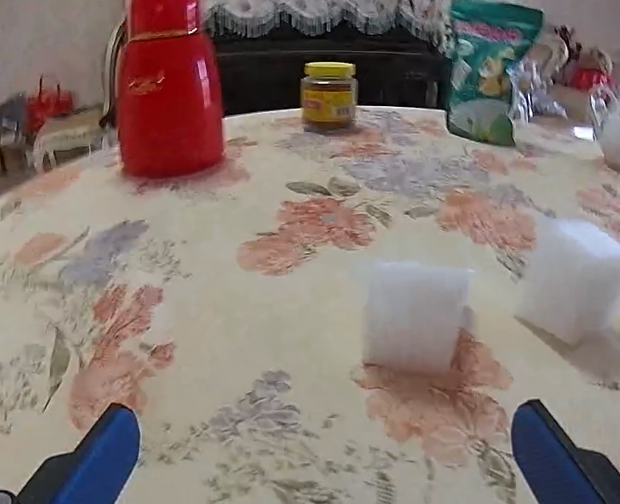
By how much does the camera's distance to the spot at (x=391, y=211) exceed its distance to the spot at (x=60, y=345) in centimeters? Just the number.
18.1
By how much does the camera's distance to the spot at (x=476, y=204) exceed its distance to the spot at (x=228, y=298) in centimeters? Just the number.
15.7
By how much does the camera's distance to the spot at (x=0, y=152) exceed its distance to the spot at (x=431, y=474) in centimeters? Just the number.
288.0
How far is the spot at (x=1, y=106) from where the picture was taken in centimeters? Just the number.
302.9
dist the spot at (x=1, y=106) to the spot at (x=228, y=298) in centimeters? Just the number.
393.8
